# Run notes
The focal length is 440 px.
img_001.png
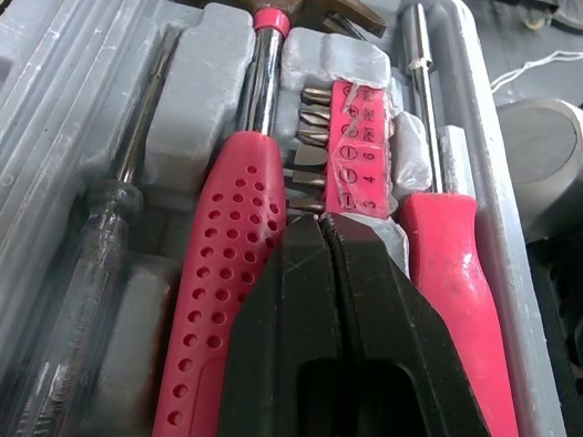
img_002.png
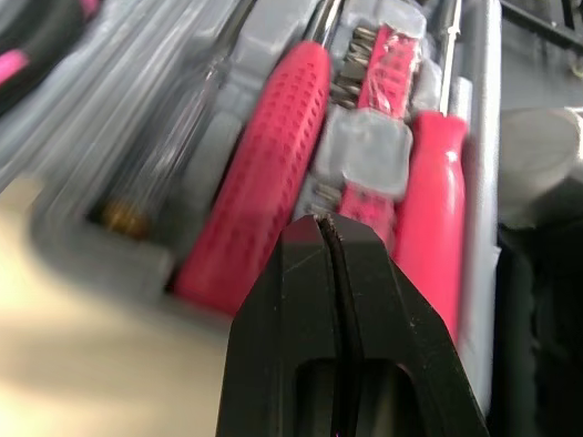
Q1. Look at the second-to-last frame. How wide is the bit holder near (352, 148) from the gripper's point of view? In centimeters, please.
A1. 1.7 centimeters.

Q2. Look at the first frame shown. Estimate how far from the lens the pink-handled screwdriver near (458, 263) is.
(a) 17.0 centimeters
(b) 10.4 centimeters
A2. b

